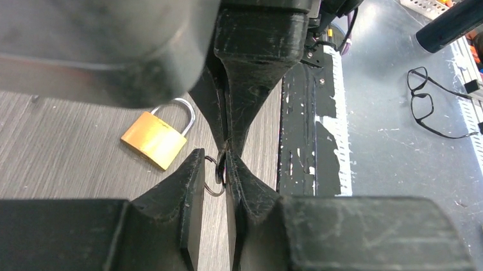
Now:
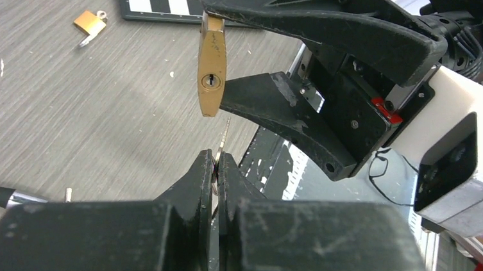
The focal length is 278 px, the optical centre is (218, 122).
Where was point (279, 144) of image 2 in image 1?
[311, 122]
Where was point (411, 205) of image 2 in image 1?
[470, 134]
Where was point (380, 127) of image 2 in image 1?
moved
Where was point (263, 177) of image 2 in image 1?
[311, 168]
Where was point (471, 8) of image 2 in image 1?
out of view
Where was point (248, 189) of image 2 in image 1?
on the gripper
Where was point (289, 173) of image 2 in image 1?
[336, 152]
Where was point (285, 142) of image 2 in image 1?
[316, 118]
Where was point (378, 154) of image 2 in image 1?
[413, 92]
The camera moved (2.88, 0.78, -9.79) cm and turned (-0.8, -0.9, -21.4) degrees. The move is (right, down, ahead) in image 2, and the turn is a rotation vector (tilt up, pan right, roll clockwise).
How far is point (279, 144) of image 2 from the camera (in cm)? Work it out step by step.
Match in image 1: (311, 122)
Lens distortion: small
With the camera's turn undone = (311, 122) rotated by (0.8, 0.9, 21.4) degrees = (310, 153)
Parallax in x = 310 − 279 = 31 px
Pixels from centre = 310 − 218 = 92 px
Depth = (focal length × move right − pixels from centre × move ahead) ÷ parallax = (278 × 2.88 − 92 × (-9.79)) ÷ 31 = (800.64 − (-900.68)) ÷ 31 = 1701.32 ÷ 31 = 54.9 cm
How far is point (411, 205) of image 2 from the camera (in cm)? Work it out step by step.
Match in image 1: (470, 134)
Lens distortion: small
With the camera's turn undone = (470, 134) rotated by (0.8, 0.9, 21.4) degrees = (456, 223)
Parallax in x = 456 − 411 = 45 px
Pixels from centre = 456 − 218 = 238 px
Depth = (focal length × move right − pixels from centre × move ahead) ÷ parallax = (278 × 2.88 − 238 × (-9.79)) ÷ 45 = (800.64 − (-2330.02)) ÷ 45 = 3130.66 ÷ 45 = 69.6 cm
